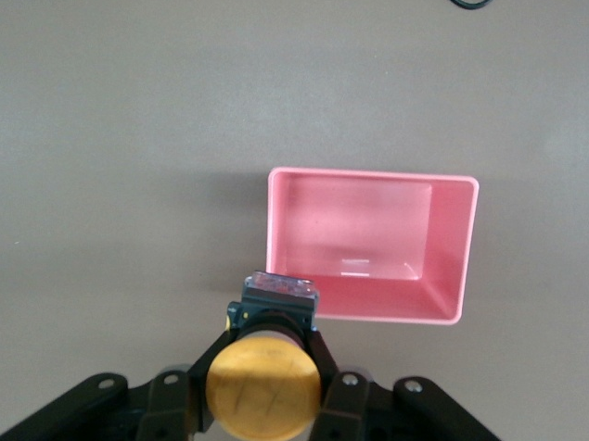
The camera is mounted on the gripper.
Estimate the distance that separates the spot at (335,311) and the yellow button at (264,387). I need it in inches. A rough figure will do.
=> Roughly 6 in.
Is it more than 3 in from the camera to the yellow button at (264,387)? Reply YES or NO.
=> YES.
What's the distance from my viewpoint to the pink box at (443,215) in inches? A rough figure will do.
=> Roughly 11 in.
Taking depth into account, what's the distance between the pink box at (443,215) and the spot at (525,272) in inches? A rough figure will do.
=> Roughly 4 in.
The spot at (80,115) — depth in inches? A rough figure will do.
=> Roughly 12 in.
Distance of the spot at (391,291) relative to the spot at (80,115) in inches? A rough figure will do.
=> Roughly 12 in.
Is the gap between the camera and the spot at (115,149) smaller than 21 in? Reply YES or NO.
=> YES.
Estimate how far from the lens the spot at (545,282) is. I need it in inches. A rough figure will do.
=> Roughly 13 in.
